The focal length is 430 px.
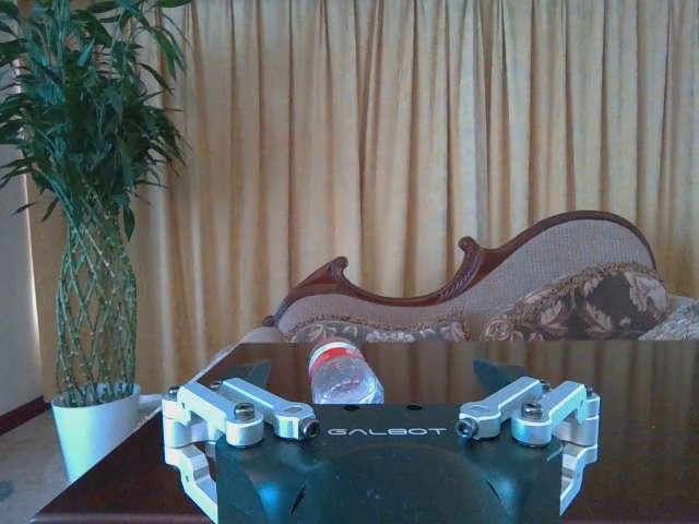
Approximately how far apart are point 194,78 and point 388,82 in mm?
1072

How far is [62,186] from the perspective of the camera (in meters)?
1.696

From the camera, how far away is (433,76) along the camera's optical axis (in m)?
2.342

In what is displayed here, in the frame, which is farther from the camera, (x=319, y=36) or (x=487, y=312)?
(x=319, y=36)

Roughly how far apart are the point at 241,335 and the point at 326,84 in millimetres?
1487

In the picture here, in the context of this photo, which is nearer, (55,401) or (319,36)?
(55,401)

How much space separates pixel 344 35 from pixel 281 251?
1.236 meters

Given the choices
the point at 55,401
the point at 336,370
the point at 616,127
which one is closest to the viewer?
the point at 336,370

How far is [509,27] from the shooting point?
2327 millimetres

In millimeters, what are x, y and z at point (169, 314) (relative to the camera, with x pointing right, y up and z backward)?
(-1035, -267, -2436)

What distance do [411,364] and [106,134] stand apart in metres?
1.648

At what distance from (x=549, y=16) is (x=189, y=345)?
2.720 meters

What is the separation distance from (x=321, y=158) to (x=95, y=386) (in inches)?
61.41

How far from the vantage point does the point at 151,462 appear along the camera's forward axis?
0.346 metres

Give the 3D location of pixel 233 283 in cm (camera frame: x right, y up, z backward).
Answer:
(-67.9, -8.7, -246.1)

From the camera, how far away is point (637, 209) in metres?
2.366

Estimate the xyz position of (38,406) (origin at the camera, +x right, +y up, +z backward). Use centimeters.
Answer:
(-179.3, -79.4, -243.9)

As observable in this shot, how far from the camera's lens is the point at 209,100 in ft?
7.799

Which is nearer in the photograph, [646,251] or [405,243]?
[646,251]

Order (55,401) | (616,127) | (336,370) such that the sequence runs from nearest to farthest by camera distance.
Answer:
(336,370)
(55,401)
(616,127)

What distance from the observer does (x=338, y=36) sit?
2.340 m

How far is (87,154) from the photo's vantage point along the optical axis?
1.643 m

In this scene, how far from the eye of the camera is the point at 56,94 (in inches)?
62.91
